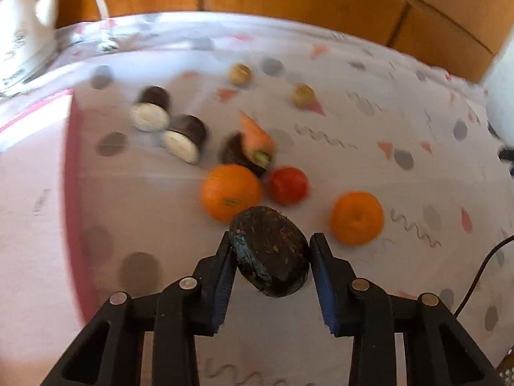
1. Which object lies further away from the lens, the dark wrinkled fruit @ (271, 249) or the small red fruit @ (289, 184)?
the small red fruit
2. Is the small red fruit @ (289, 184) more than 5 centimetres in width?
no
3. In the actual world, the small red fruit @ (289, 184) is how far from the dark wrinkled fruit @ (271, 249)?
0.079 metres
